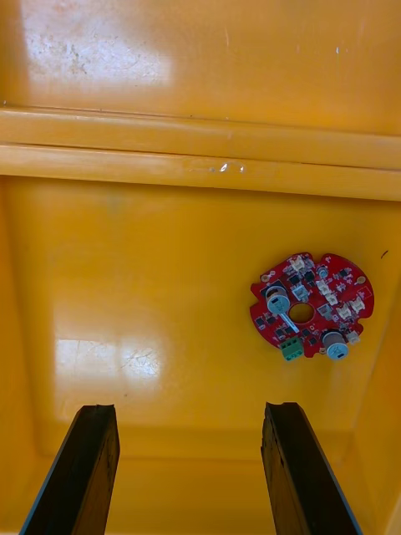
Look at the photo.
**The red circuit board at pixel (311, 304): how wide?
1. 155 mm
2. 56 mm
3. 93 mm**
3

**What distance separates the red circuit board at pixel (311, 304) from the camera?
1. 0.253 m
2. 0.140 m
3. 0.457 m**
1

